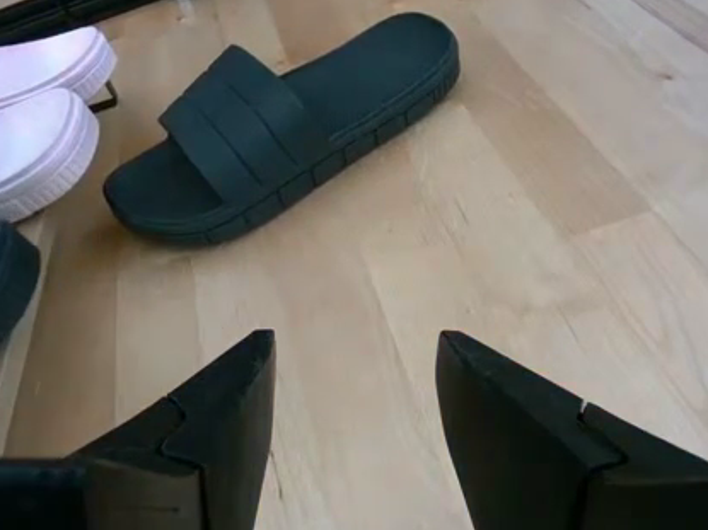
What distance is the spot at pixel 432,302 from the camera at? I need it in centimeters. 27.3 centimeters
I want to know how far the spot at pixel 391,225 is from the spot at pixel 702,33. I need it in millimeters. 238 millimeters
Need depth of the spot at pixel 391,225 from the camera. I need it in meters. 0.308 meters
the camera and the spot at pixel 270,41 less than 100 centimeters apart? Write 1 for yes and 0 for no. 1
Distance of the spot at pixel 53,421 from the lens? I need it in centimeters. 26.7 centimeters
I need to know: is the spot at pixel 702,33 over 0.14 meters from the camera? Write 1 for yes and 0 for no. 1
